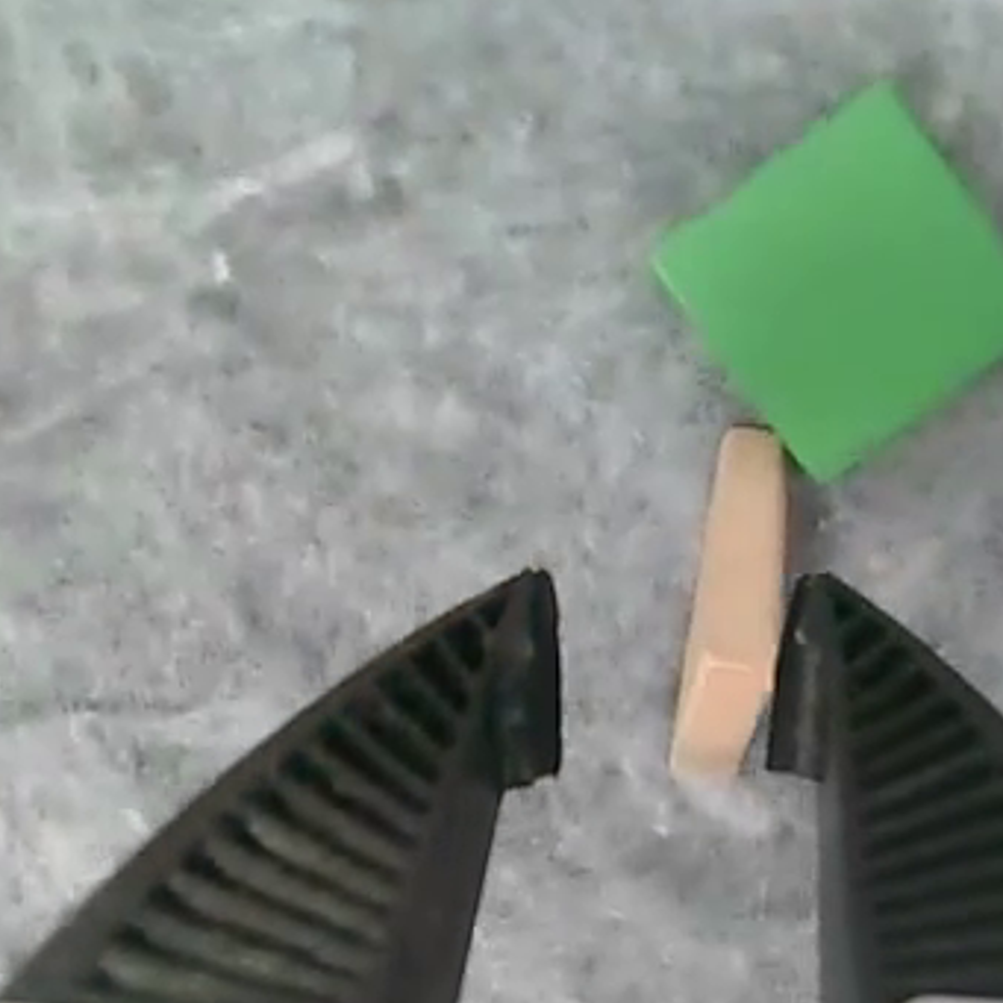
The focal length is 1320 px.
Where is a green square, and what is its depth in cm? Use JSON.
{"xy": [851, 283], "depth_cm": 16.3}
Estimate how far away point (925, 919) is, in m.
0.087
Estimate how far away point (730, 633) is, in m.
0.159
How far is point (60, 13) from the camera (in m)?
0.165
